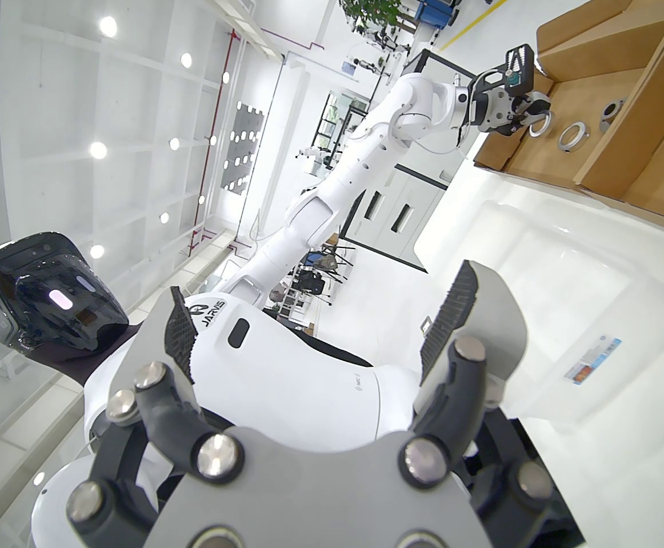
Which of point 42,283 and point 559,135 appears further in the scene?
point 559,135

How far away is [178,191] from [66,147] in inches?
92.50

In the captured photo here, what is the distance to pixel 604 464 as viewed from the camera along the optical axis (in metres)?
0.261

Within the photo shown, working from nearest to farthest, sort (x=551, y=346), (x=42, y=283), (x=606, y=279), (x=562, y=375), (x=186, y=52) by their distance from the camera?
(x=562, y=375) < (x=606, y=279) < (x=551, y=346) < (x=42, y=283) < (x=186, y=52)

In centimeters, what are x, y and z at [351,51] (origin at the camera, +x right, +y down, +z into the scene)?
(34.5, -452.7, 540.3)

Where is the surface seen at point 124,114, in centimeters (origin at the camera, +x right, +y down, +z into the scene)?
(-295.9, -225.7, 365.8)

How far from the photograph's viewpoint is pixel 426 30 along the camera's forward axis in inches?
167.50

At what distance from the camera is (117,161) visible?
3834 millimetres

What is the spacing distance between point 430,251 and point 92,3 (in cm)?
450.6

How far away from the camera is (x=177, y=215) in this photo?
224.30 inches

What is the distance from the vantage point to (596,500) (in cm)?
25.4

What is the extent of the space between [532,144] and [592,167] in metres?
0.267

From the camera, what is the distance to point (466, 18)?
11.425 feet

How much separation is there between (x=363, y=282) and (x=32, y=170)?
13.817ft

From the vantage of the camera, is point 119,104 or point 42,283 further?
point 119,104

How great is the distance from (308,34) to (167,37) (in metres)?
2.870

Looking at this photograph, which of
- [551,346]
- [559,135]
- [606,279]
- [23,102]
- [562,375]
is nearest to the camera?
[562,375]

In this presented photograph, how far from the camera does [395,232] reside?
45.80 inches

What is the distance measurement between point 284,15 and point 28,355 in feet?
23.761

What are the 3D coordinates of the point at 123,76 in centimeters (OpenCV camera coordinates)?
(-279.7, -264.0, 339.1)

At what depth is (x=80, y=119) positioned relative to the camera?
3073 mm

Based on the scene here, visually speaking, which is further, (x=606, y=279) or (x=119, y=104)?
(x=119, y=104)

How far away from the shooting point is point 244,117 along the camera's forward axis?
232.49 inches
